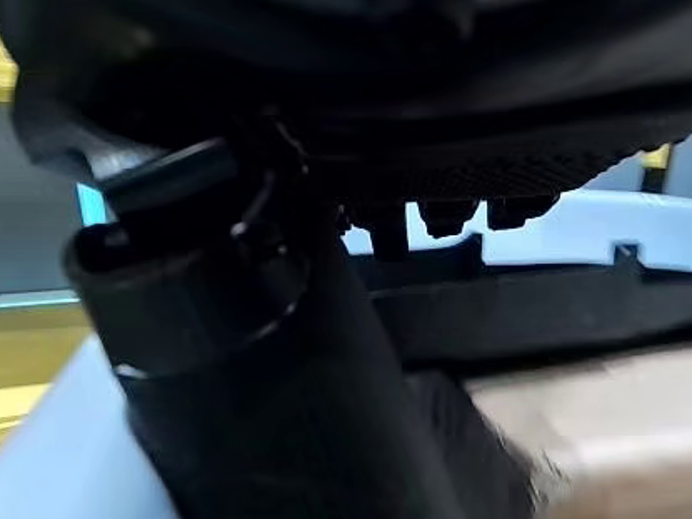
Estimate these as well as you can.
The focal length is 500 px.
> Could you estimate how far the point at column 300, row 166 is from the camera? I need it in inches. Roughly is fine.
It's 3 inches away.
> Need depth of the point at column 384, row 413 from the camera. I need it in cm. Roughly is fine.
That's 7 centimetres.
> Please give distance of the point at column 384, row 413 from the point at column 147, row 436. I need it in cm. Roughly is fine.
About 3 centimetres.
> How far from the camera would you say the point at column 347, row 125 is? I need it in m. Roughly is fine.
Looks like 0.06 metres.
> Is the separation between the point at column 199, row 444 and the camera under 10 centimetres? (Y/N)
Y
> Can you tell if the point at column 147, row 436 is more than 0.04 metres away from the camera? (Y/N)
Y
